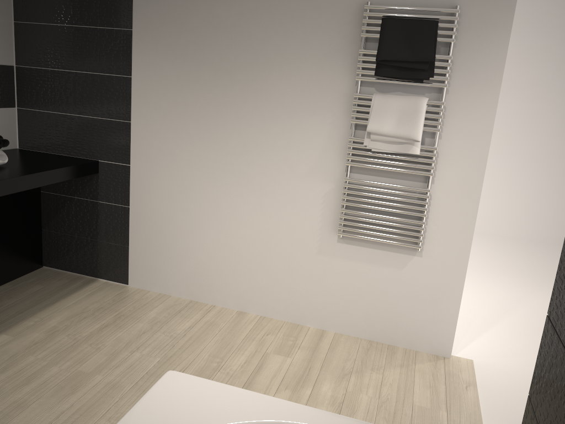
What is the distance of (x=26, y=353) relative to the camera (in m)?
2.50

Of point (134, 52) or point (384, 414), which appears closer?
point (384, 414)

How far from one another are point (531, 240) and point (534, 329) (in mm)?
2368

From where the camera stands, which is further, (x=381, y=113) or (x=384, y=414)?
(x=381, y=113)

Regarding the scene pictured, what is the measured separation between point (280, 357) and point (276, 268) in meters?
0.56

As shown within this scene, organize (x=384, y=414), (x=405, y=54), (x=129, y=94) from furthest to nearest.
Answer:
1. (x=129, y=94)
2. (x=405, y=54)
3. (x=384, y=414)

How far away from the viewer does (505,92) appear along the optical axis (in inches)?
203

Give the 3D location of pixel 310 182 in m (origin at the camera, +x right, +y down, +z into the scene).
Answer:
(0.17, -0.08, 2.85)

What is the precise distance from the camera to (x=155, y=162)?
10.2ft

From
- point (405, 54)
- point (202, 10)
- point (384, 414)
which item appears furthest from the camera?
point (202, 10)

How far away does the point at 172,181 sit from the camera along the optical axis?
10.2ft

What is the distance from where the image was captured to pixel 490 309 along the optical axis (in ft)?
11.6

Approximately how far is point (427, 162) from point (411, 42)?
2.03ft

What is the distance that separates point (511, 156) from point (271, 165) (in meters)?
3.48

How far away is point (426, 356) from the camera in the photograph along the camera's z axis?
2.81 meters

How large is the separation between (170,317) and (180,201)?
72cm

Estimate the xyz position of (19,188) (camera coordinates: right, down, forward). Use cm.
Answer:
(-141, -4, 262)

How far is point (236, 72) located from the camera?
2.85 metres

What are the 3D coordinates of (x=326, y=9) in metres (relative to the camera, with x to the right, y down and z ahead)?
(0.24, -1.00, 2.63)

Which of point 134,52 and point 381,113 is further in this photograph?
point 134,52

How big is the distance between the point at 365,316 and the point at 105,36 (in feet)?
7.68

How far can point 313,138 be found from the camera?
2.79m

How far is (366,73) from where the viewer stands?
8.52 feet
